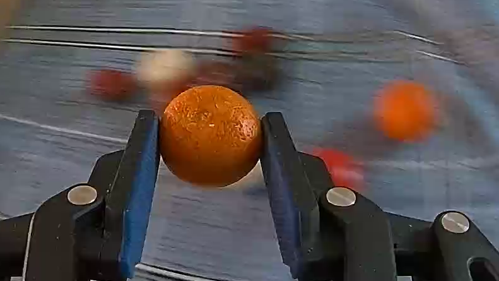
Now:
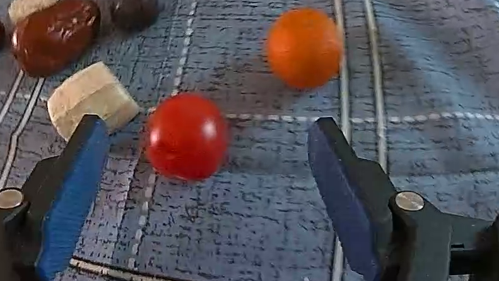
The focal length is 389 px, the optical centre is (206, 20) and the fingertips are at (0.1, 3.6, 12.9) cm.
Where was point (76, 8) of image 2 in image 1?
[209, 71]
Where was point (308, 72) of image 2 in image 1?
[412, 130]
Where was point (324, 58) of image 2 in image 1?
[425, 119]
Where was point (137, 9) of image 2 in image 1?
[270, 76]
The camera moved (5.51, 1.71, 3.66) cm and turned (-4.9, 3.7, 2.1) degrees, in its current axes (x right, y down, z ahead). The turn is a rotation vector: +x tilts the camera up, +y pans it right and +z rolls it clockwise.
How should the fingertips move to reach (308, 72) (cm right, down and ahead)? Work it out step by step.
Match in image 1: (412, 130)
Lens distortion: too large to triangulate
Depth ≈ 14.0 cm
Right of the camera = (x - centre x) × depth / focal length = (308 - 206) × 14.0 / 389 = 3.7 cm
Down from the camera = (y - centre y) × depth / focal length = (72 - 20) × 14.0 / 389 = 1.9 cm
From the fingertips = (right, down, depth) - fingertips = (3.7, 1.9, 14.0) - (0.1, 3.6, 12.9) = (3.6, -1.7, 1.1) cm
Between the fingers? maybe
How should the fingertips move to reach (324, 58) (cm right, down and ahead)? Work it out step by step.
Match in image 1: (425, 119)
Lens distortion: too large to triangulate
Depth ≈ 13.9 cm
Right of the camera ≈ 4.4 cm
Down from the camera ≈ 1.4 cm
From the fingertips = (right, down, depth) - fingertips = (4.4, 1.4, 13.9) - (0.1, 3.6, 12.9) = (4.3, -2.2, 1.0) cm
Between the fingers? no
